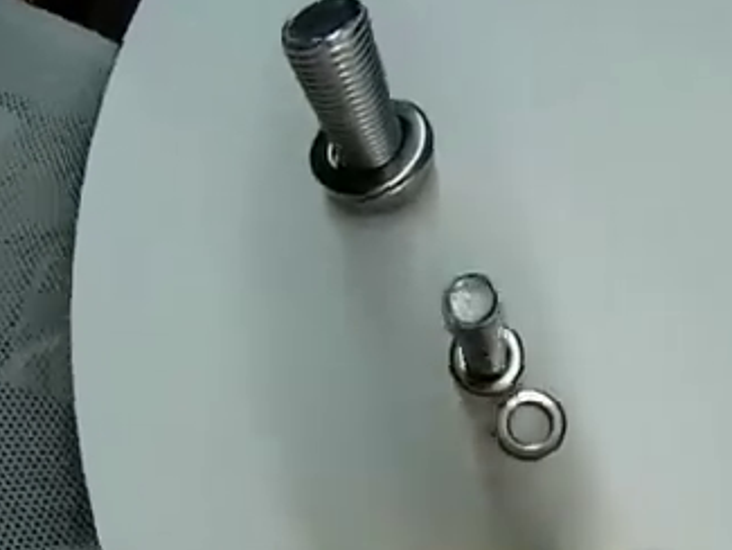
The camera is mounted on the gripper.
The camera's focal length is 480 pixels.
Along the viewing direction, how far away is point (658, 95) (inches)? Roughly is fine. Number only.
6

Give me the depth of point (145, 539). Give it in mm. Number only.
147

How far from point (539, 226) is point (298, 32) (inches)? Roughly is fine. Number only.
4

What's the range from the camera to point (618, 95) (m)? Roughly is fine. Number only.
0.15

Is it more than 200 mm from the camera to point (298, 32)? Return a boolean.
false

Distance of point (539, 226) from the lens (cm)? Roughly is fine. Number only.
14

